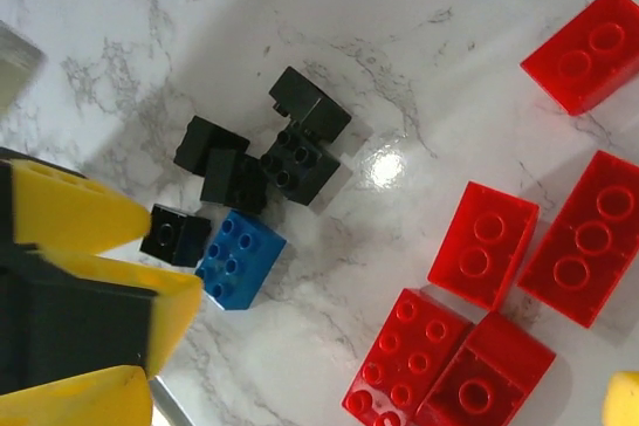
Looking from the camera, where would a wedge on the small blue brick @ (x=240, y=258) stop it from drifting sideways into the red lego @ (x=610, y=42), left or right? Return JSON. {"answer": "right"}
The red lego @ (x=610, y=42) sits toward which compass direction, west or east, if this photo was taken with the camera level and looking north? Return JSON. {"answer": "east"}
